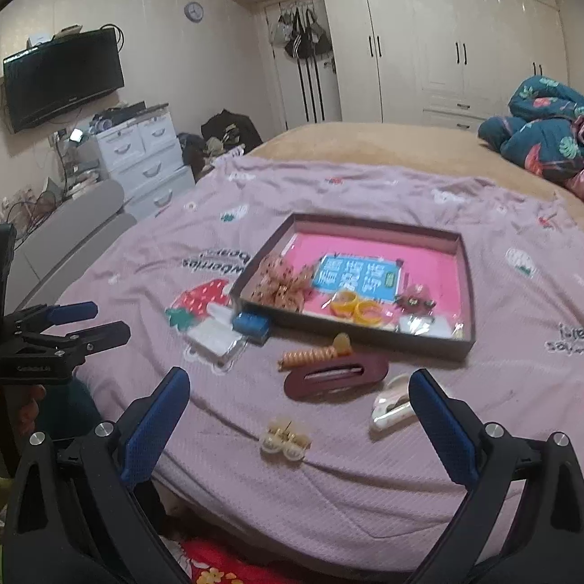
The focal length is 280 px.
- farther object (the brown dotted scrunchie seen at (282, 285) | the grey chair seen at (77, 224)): the grey chair
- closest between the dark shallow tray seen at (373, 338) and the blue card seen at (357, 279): the dark shallow tray
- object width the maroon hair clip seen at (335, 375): 3.0 cm
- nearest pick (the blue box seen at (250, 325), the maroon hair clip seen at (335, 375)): the maroon hair clip
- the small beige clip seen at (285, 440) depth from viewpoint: 22.1 cm
